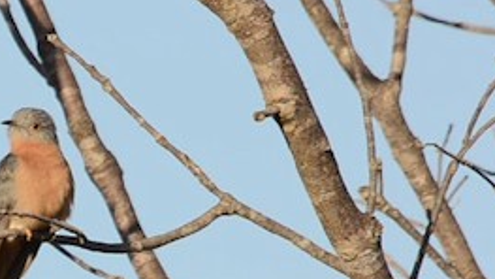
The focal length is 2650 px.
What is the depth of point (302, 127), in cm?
241.2
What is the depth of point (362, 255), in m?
2.41
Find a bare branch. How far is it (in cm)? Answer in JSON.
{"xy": [196, 166], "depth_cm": 244.0}
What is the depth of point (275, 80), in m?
2.42
